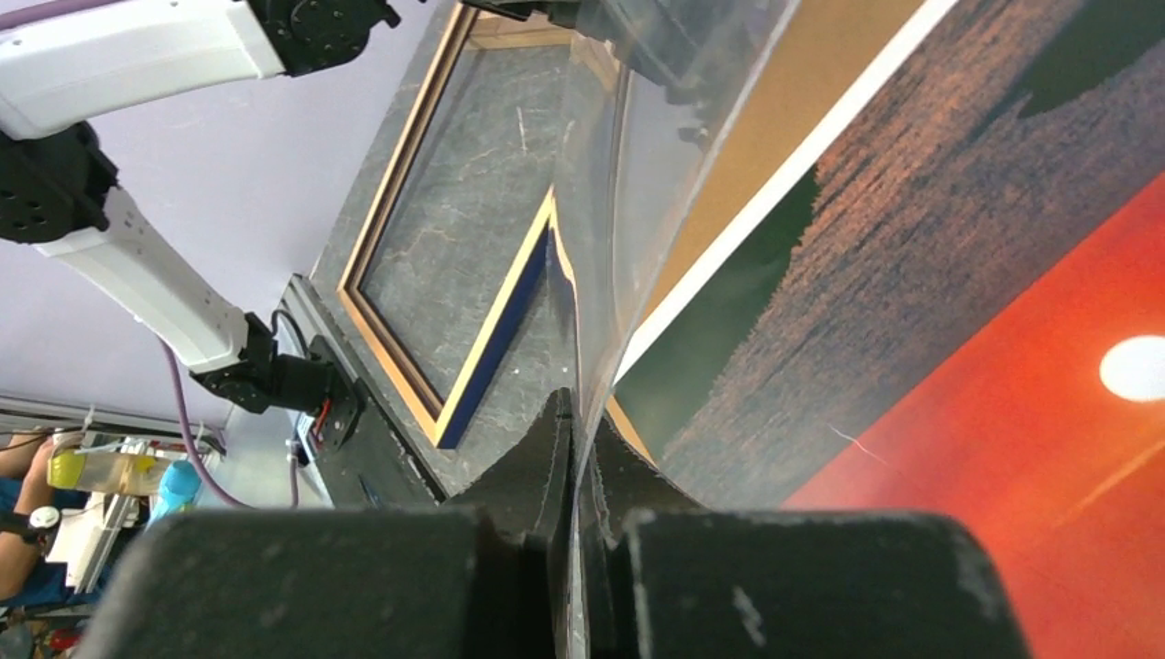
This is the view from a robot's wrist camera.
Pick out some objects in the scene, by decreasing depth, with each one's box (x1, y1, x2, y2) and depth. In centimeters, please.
yellow bottle: [47, 448, 172, 496]; 104.0 cm
wooden picture frame: [337, 5, 650, 460]; 50.5 cm

